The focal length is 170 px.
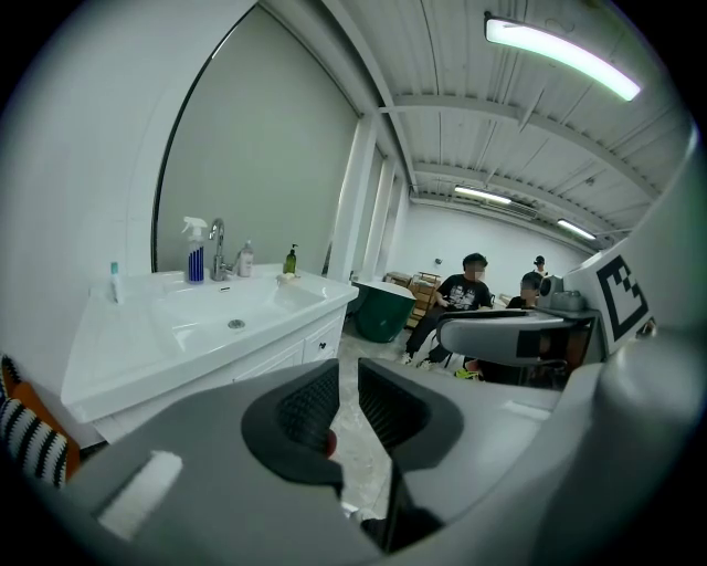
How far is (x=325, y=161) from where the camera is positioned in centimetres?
130.2

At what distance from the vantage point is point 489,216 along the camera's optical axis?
3.380 meters

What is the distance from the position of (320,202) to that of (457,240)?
4160 mm

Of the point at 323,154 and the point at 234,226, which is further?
the point at 323,154

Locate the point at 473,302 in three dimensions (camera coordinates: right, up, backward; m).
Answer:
(1.342, -0.234, -1.558)

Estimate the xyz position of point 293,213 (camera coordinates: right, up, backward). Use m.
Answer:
(-0.434, 0.516, -1.193)

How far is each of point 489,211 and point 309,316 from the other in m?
4.980

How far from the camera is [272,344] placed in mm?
438

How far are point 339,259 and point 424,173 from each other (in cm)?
277.7

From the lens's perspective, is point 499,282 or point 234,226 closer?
point 234,226

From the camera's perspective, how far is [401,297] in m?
1.557

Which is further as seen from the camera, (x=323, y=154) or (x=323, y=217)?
(x=323, y=217)

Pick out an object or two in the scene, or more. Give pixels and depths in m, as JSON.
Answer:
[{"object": "soap", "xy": [288, 278], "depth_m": 0.835}]

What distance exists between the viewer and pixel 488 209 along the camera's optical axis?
3.312 metres

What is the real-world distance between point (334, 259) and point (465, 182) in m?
3.266

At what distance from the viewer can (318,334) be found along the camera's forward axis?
0.682 metres

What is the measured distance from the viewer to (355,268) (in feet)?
8.410

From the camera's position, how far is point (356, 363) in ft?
4.731
